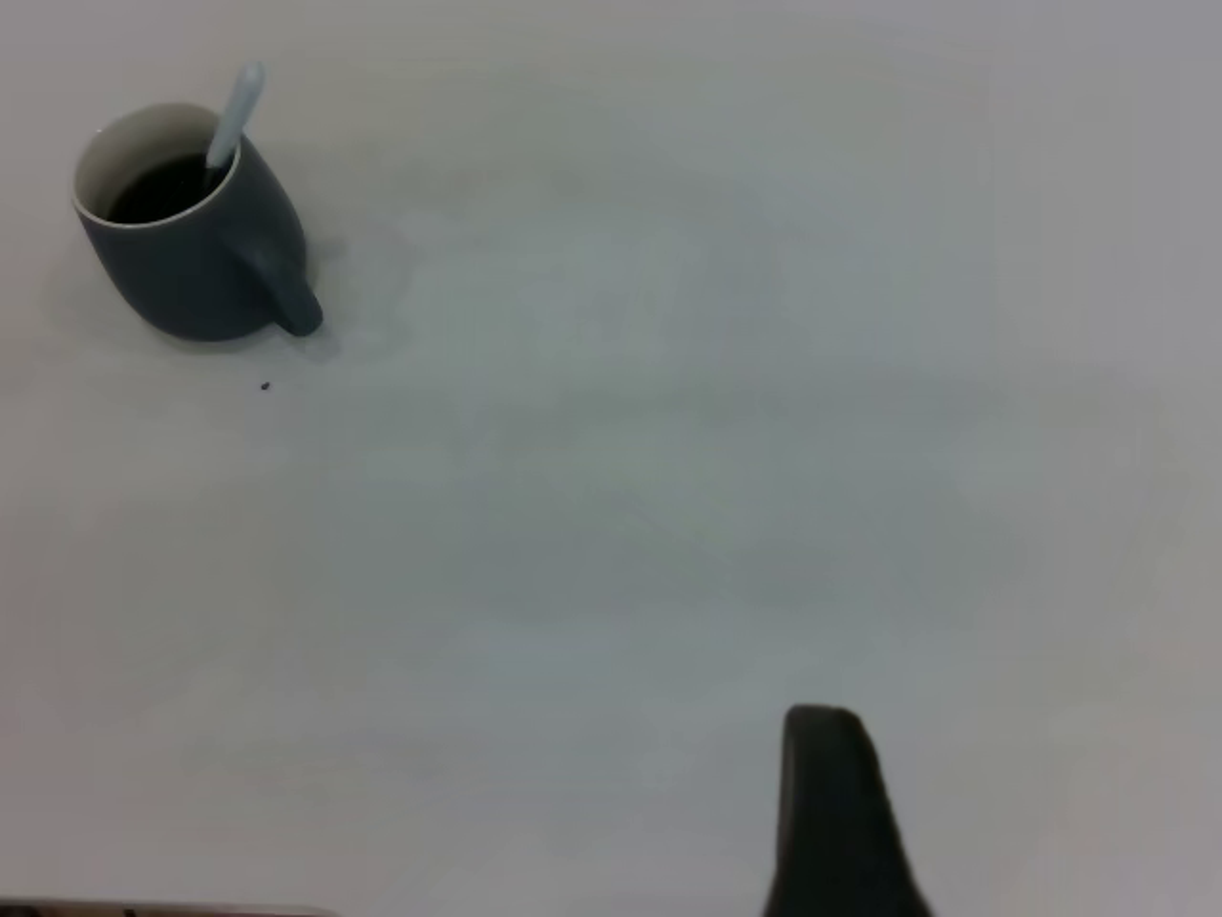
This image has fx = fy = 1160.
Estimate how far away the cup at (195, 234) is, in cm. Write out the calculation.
Actual size: about 9.3 cm
Opposite edges: (110, 277), (283, 191)
Apparent size = sqrt((283 - 110)^2 + (277 - 191)^2) = 193 px
Depth = focal length * actual size / apparent size = 1160 * 9.3 / 193 = 55.9 cm
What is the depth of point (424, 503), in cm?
54.7
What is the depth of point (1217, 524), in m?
0.516
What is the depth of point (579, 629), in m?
0.511
